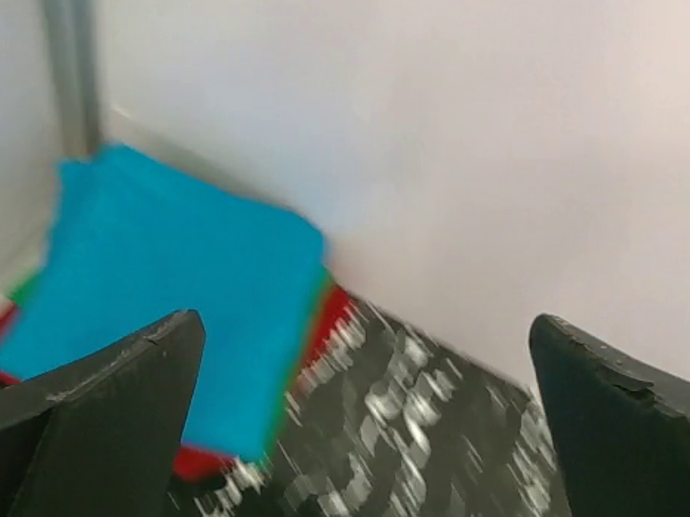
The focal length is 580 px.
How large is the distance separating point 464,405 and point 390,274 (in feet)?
0.515

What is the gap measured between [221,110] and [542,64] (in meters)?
0.263

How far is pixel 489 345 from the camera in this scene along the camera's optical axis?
59.7cm

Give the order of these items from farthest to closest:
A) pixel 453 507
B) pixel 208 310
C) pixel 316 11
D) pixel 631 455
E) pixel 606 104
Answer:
pixel 453 507 → pixel 208 310 → pixel 316 11 → pixel 606 104 → pixel 631 455

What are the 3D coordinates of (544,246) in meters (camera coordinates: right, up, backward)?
(0.160, 0.009, -0.457)

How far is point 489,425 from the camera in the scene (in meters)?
0.585

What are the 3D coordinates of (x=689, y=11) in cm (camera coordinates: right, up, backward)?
(17.7, 12.8, -28.7)

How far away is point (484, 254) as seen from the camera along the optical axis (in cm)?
49.3

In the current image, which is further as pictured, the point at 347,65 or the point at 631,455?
the point at 347,65

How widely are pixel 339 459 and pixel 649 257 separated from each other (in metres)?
0.315

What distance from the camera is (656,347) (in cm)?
49.7

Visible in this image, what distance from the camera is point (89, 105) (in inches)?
20.60

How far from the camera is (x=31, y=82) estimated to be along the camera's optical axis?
1.504 feet

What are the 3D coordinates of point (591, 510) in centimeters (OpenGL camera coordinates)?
(4.8, -4.9, -11.0)

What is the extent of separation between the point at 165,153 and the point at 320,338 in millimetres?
235

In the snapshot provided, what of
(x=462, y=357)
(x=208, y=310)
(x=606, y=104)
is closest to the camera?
(x=606, y=104)

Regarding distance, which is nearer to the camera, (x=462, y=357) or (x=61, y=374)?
(x=61, y=374)

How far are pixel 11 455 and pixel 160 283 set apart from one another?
16.67 inches

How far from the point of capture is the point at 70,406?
0.290 ft

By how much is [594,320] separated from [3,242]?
540 mm

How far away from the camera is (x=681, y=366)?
50.4cm

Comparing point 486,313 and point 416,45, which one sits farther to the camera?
point 486,313

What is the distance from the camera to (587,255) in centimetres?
44.7
